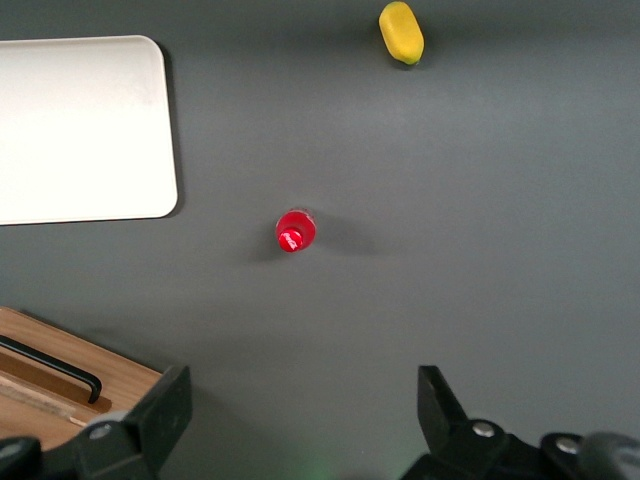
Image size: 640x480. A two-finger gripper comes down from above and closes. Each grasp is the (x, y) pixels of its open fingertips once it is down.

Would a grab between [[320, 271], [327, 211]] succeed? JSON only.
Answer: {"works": false, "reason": "misses"}

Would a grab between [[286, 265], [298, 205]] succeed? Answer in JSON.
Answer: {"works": true}

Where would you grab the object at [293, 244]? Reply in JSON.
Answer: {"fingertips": [[269, 232], [321, 232]]}

